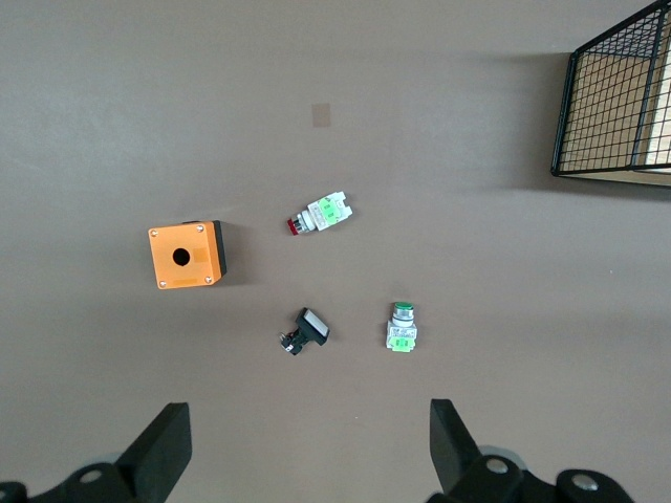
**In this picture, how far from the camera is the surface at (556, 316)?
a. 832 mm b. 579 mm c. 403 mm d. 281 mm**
b

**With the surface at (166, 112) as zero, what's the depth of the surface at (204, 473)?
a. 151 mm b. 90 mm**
b

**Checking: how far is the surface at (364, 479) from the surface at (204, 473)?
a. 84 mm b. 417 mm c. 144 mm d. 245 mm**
d

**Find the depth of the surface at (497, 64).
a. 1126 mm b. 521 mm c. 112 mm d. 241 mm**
b

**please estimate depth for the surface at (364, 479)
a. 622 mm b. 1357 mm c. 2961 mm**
a

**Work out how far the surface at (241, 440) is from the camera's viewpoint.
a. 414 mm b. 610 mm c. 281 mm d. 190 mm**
b

